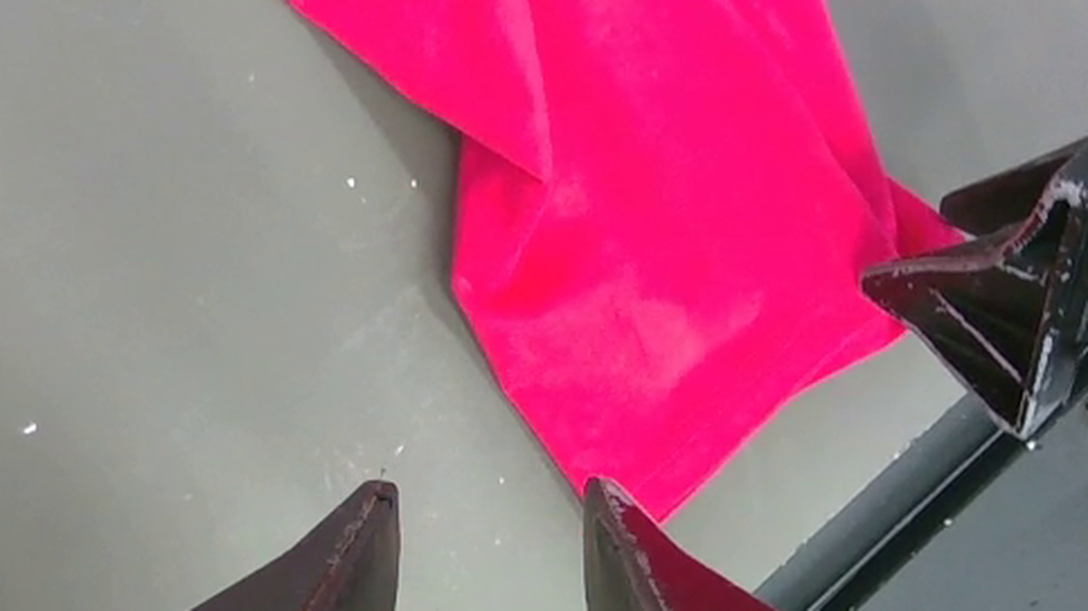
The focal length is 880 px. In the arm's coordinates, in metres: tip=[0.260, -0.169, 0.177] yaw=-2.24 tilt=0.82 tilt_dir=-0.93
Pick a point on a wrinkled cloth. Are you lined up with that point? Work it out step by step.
Wrinkled cloth: at (609, 10)
Spot straight below the gripper: (370, 405)
Offset right in the picture: about 0.080 m
Offset up in the picture: about 0.133 m
Picture right, in the arm's axes = (cos(yaw), sin(yaw)) = (cos(-2.24), sin(-2.24)) = (-0.620, -0.784)
Picture up, in the arm's axes = (-sin(yaw), cos(yaw)) = (0.784, -0.620)
Move = offset right * picture right + offset up * picture up = 0.080 * (-0.620, -0.784) + 0.133 * (0.784, -0.620) = (0.055, -0.145) m
Goal = tip + move = (0.260, -0.169) + (0.055, -0.145) = (0.315, -0.314) m
Length of the move = sqrt(0.055^2 + (-0.145)^2) = 0.155 m
Lined up (within 0.02 m)? 0.155 >= 0.02, so no
